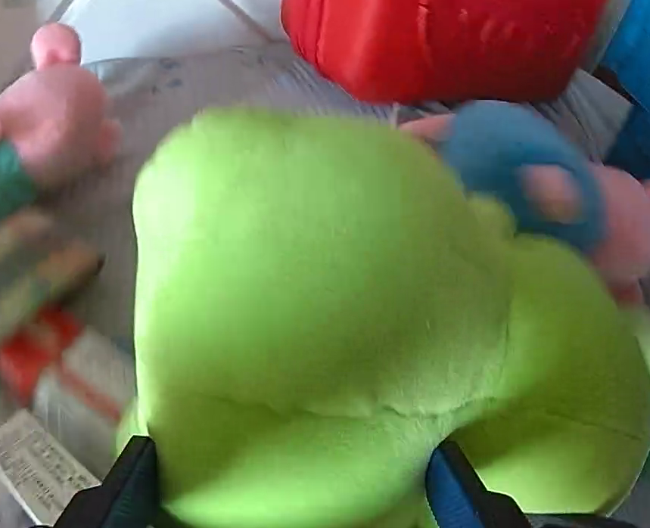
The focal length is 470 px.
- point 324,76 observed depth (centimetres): 36.9
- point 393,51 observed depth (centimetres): 31.7
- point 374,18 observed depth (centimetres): 29.5
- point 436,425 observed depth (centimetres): 11.1
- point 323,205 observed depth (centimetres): 10.9
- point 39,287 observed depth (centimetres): 18.1
